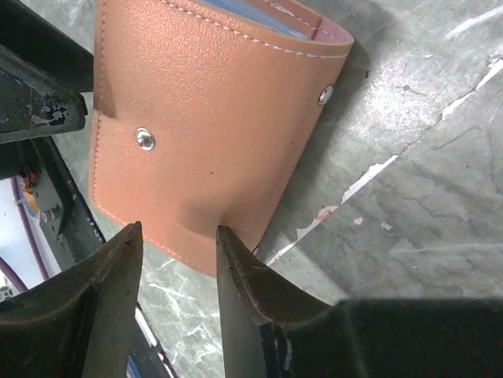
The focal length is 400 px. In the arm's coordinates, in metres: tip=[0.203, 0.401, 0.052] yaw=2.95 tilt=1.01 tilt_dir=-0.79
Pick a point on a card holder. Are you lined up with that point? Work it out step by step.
Card holder: at (213, 86)
Going straight down, the gripper lands at: (192, 227)
Error right in the picture: about 0.017 m
Error up in the picture: about 0.055 m
Picture right, in the arm's axes = (cos(yaw), sin(yaw)) = (cos(2.95), sin(2.95)) = (-0.982, 0.190)
Picture up, in the arm's axes = (-sin(yaw), cos(yaw)) = (-0.190, -0.982)
Move = error right * picture right + error up * picture up = 0.017 * (-0.982, 0.190) + 0.055 * (-0.190, -0.982) = (-0.027, -0.051) m
Goal = tip + move = (0.203, 0.401) + (-0.027, -0.051) = (0.176, 0.350) m
Length of the move = sqrt((-0.027)^2 + (-0.051)^2) = 0.058 m
Lined up (within 0.02 m)? 0.058 >= 0.02, so no
